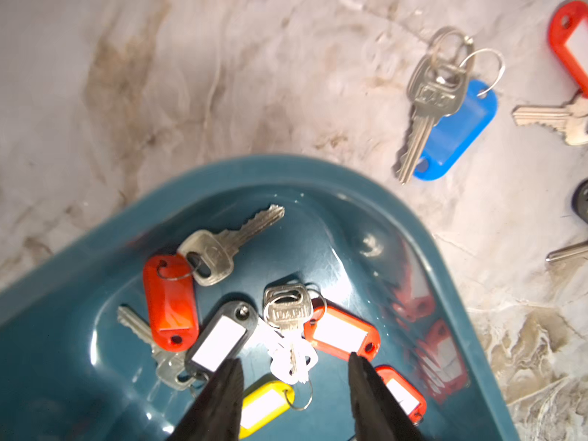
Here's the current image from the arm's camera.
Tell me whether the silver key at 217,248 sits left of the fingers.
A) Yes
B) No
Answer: A
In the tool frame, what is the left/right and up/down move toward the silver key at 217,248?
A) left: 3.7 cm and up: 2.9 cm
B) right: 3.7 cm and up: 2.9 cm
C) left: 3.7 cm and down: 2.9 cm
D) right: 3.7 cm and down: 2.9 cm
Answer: A
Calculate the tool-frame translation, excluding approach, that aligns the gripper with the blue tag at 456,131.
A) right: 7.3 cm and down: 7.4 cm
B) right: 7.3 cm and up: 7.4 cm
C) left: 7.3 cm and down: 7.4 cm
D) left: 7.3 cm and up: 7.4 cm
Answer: B
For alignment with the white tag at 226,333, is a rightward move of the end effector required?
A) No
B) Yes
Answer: A
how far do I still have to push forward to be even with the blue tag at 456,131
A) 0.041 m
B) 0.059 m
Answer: B
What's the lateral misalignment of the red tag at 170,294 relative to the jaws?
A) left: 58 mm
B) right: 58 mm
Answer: A
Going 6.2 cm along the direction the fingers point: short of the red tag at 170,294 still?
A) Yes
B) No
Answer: B
